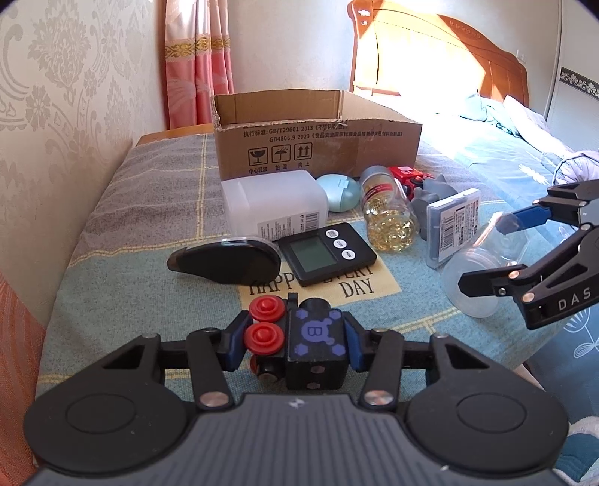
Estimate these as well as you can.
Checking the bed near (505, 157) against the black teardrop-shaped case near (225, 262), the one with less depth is the black teardrop-shaped case.
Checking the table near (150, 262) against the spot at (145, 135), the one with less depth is the table near (150, 262).
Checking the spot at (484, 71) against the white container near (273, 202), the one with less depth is the white container near (273, 202).
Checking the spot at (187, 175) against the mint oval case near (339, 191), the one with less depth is the mint oval case near (339, 191).
